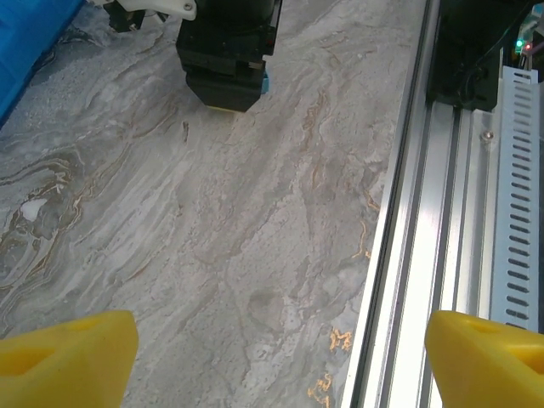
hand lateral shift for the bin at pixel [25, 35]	Left 23.0 cm
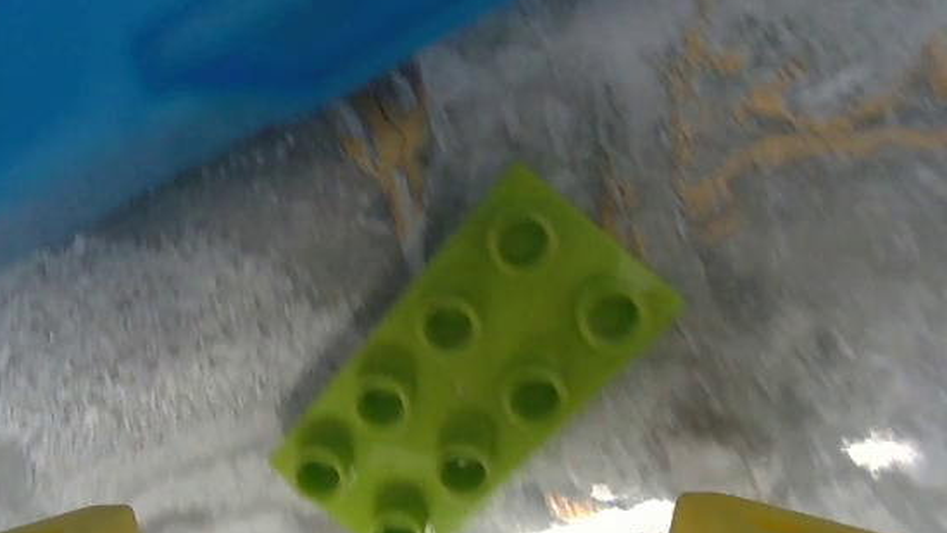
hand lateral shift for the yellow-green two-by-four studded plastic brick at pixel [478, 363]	Right 1.1 cm
